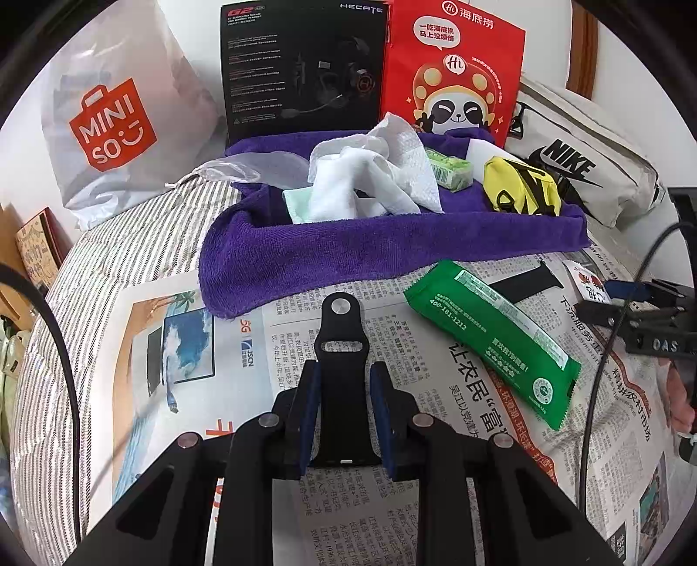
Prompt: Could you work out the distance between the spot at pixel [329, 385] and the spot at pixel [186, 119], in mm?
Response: about 319 mm

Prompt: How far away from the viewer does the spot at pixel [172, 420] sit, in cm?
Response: about 10.5 cm

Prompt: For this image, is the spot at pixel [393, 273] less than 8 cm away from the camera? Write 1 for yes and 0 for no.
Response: 0

